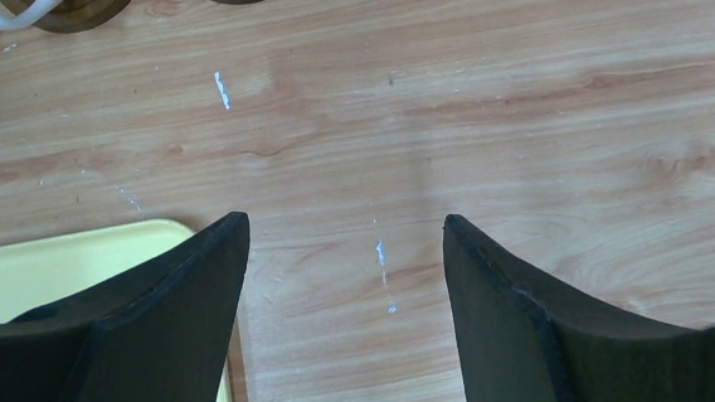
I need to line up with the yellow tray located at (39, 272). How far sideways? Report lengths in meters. 0.198 left
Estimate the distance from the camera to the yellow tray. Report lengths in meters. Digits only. 0.304
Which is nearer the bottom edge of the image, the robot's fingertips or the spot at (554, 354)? the spot at (554, 354)
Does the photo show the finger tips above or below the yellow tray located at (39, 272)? above
